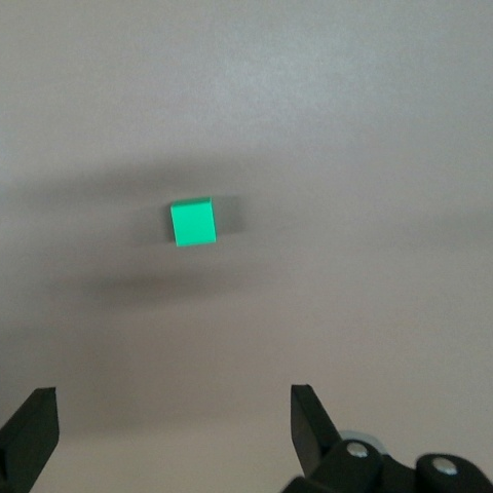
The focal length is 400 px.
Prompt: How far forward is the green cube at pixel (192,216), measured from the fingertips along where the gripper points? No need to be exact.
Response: About 8in along the axis.

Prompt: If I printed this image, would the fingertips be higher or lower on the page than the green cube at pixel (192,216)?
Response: The fingertips are lower in the image.

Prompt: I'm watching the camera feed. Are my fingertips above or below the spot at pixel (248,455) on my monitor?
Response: In the photo, the fingertips are above the spot at pixel (248,455).

